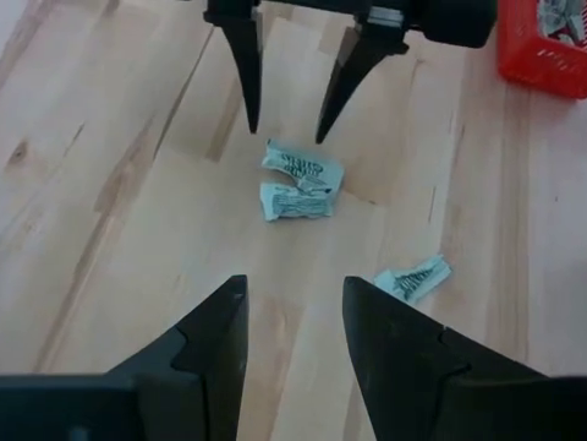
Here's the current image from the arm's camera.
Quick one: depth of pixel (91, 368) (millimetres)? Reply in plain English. The distance between the lens and pixel (91, 368) is 221 millimetres.
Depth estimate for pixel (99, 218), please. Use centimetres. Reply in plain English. Along the camera's viewing axis, pixel (99, 218) is 25.0 centimetres out.
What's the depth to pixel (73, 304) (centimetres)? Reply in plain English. Pixel (73, 304) is at a depth of 23.0 centimetres.
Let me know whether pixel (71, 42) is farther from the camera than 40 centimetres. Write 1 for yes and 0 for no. 0
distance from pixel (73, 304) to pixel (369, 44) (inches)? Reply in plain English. Pixel (369, 44) lies at a distance from pixel (73, 304) of about 8.9 inches.
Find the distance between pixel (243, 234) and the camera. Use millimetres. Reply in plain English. The estimated depth of pixel (243, 234) from the camera is 272 millimetres.
